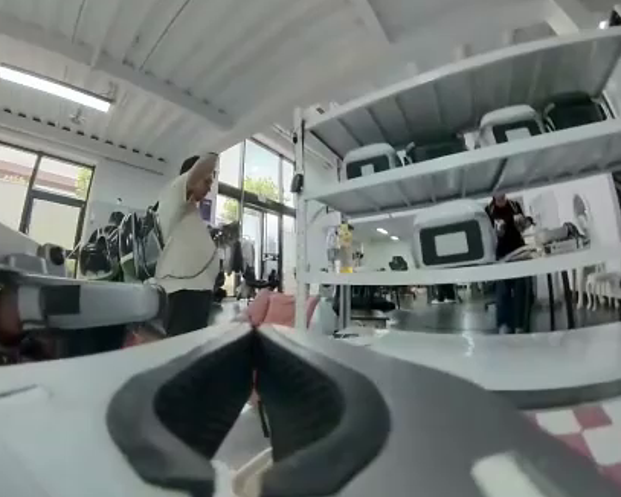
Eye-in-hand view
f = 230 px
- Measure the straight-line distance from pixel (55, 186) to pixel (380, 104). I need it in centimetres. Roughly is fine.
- Close to 486 centimetres.
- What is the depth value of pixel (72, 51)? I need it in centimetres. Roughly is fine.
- Roughly 91 centimetres from the viewpoint.
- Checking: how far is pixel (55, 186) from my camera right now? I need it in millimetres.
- 2332 millimetres or so.
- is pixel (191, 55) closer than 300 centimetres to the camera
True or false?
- True
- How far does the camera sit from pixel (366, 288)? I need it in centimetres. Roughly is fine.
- Maybe 227 centimetres.
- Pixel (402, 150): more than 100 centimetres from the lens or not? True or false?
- True
